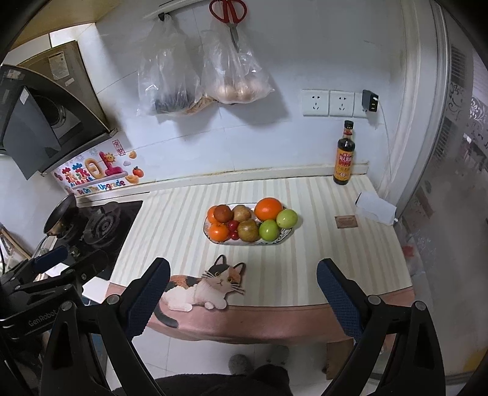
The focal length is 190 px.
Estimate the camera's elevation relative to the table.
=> 47.6 centimetres.
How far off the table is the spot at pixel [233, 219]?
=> 5.2 centimetres.
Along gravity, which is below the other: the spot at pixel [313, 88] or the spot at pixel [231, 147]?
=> The spot at pixel [231, 147].
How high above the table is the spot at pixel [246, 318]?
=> 0.0 centimetres.
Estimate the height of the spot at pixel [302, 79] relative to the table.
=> 37.4 centimetres.
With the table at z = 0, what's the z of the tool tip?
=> 35.7 centimetres.
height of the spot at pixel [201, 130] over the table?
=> 23.7 centimetres.
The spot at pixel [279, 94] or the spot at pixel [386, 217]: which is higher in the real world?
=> The spot at pixel [279, 94].
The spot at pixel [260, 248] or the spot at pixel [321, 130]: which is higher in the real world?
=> The spot at pixel [321, 130].
